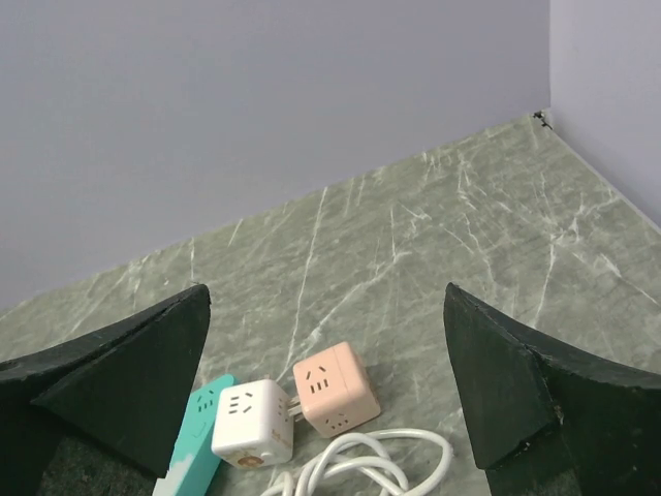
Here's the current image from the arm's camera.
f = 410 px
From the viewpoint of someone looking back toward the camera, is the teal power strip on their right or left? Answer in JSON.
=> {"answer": "right"}
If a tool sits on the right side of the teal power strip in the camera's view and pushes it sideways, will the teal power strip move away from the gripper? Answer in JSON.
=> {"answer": "yes"}
